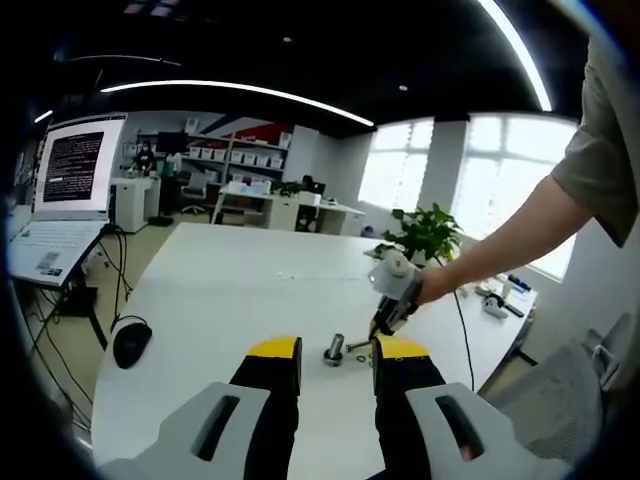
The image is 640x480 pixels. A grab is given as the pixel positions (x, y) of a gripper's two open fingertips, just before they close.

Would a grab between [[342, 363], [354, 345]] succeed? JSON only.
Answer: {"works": false, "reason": "misses"}

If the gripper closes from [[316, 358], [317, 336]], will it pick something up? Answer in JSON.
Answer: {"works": false, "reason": "misses"}

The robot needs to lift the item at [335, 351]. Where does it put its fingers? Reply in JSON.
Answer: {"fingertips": [[323, 343], [346, 355]]}

